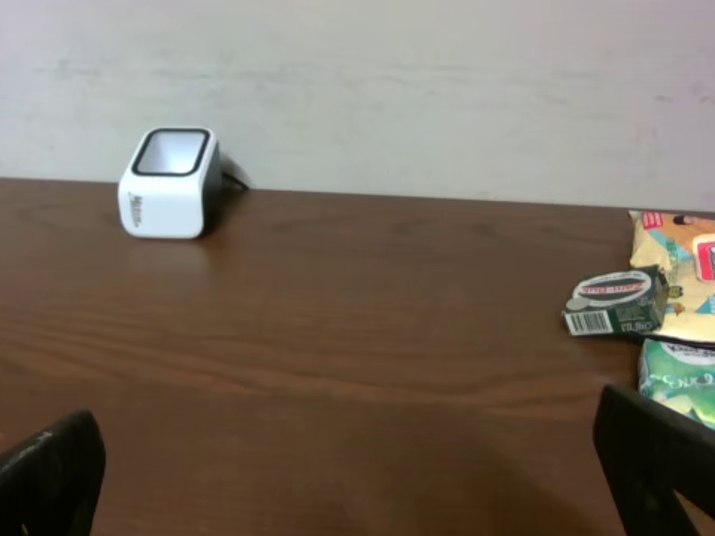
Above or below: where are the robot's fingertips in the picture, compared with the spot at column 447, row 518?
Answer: above
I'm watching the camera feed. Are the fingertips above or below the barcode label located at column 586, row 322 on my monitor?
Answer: below
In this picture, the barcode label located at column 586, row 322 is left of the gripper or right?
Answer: right
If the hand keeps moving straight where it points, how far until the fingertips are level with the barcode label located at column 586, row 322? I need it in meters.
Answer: 0.242
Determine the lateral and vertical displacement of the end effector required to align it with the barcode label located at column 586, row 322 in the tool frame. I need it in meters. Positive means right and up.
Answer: (0.187, -0.118)
